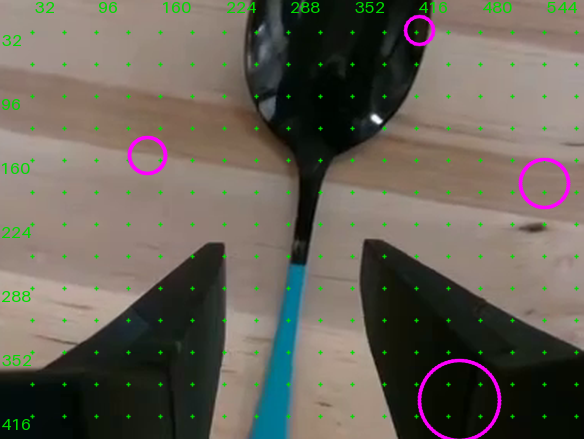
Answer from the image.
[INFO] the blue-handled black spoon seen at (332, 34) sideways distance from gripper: right by 1.0 centimetres
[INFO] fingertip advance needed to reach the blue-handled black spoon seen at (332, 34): 2.0 centimetres
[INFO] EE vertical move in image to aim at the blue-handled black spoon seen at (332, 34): up
